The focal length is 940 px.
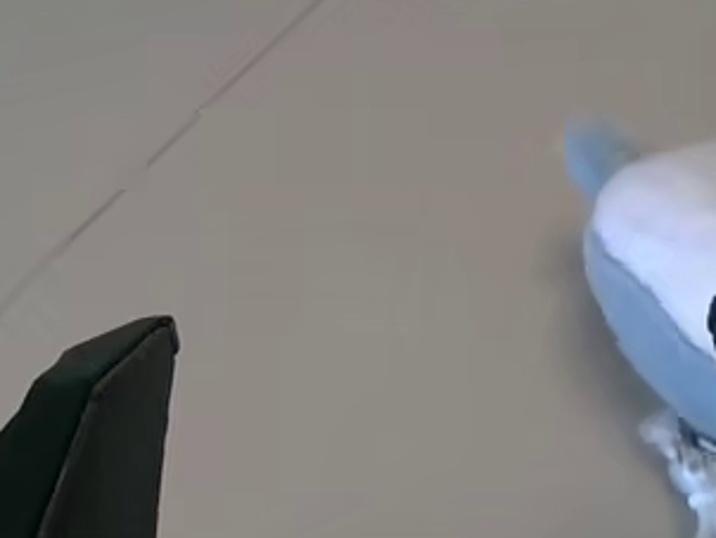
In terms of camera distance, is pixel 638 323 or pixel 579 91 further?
pixel 579 91

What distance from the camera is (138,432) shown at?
11.0 centimetres

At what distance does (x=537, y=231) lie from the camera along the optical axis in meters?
0.311

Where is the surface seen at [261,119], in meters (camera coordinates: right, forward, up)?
(-0.042, 0.411, 0.065)

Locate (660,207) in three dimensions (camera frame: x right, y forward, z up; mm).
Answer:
(73, 225, 15)

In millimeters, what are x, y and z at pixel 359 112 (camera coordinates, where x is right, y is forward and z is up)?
(1, 394, 65)

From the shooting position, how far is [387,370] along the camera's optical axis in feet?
0.934

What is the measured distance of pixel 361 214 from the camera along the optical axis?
344 millimetres

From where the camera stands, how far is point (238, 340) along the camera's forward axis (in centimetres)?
31.4

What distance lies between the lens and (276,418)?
0.932ft

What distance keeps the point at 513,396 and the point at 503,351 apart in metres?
0.017

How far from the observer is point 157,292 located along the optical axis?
0.345 m

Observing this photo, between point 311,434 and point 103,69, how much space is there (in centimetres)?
29.1

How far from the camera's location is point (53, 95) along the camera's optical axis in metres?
0.488

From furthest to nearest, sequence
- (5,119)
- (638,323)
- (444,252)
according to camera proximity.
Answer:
(5,119)
(444,252)
(638,323)

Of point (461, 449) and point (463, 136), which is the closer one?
point (461, 449)

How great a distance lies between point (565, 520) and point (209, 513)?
0.100 meters

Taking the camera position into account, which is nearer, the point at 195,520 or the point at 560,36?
the point at 195,520

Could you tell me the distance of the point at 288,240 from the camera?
0.345 meters

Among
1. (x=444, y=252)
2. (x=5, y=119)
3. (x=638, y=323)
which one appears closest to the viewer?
(x=638, y=323)

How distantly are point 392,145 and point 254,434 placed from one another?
0.140 metres

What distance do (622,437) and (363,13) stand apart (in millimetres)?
279

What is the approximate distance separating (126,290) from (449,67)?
16.3cm
